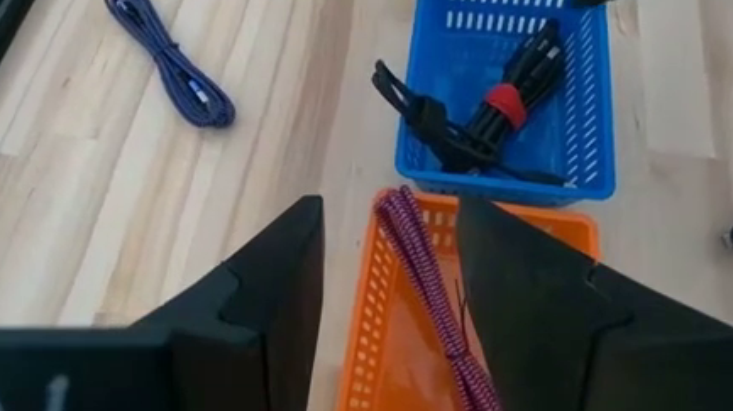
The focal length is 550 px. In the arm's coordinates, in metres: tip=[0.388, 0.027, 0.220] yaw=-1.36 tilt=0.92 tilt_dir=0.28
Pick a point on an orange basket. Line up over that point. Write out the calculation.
Orange basket: at (395, 340)
Going straight down, the gripper lands at: (405, 382)
Error right in the picture ≈ -0.005 m
Error up in the picture ≈ 0.021 m
Picture right, in the arm's axes = (cos(yaw), sin(yaw)) = (cos(-1.36), sin(-1.36)) = (0.209, -0.978)
Picture up, in the arm's axes = (-sin(yaw), cos(yaw)) = (0.978, 0.209)
Move = error right · picture right + error up · picture up = -0.005 · (0.209, -0.978) + 0.021 · (0.978, 0.209) = (0.019, 0.009) m
Target = tip + move = (0.388, 0.027) + (0.019, 0.009) = (0.407, 0.036) m
Distance to move = √(0.019² + 0.009²) = 0.021 m
Lined up before the move (within 0.02 m)? 0.021 ≥ 0.02, so no
